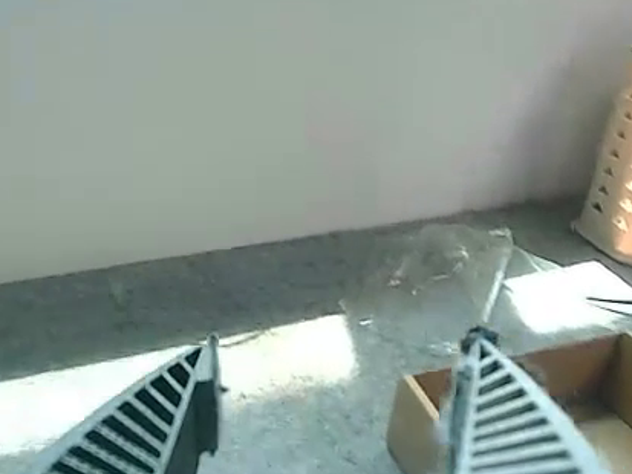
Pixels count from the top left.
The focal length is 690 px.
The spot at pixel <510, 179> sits 65 cm from the camera.
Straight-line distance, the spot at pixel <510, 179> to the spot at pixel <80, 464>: 60 cm.
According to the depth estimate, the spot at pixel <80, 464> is 9 cm from the camera.
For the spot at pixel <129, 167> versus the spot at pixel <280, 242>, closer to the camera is the spot at pixel <129, 167>.
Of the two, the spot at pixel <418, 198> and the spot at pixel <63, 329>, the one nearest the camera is the spot at pixel <63, 329>.
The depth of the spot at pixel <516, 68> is 59 cm.
